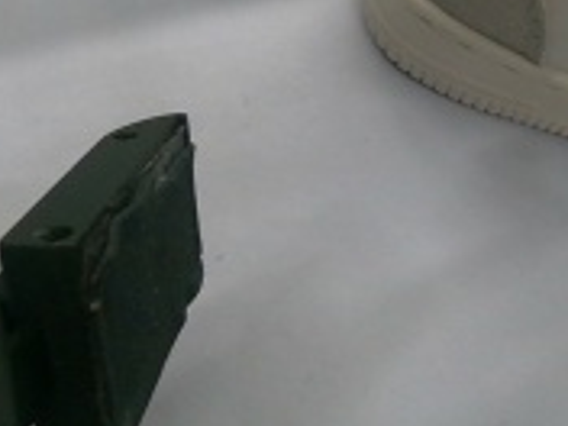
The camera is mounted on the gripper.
Input: Is the spot at pixel column 392, row 137 less than 9 cm out from the lens?
Output: no
Input: Quick check: how far is the spot at pixel column 321, row 285 from the spot at pixel column 427, row 233?
Output: 2.4 cm
Input: At what distance from the camera does the spot at pixel column 498, row 308 appear?
Output: 13.0 cm
